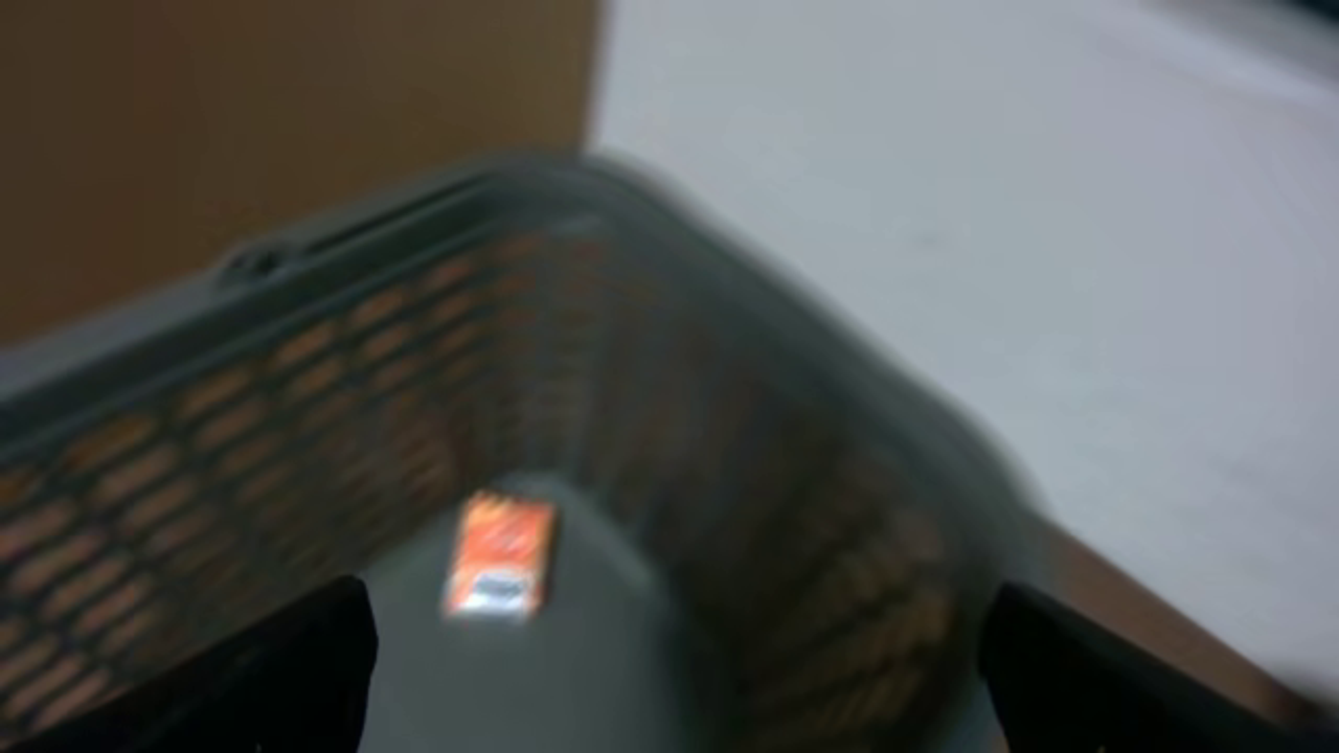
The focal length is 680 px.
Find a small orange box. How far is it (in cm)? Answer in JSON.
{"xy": [498, 555], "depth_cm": 43.9}
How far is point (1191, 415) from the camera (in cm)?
47.7
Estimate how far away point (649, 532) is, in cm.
44.8
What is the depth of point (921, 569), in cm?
27.1
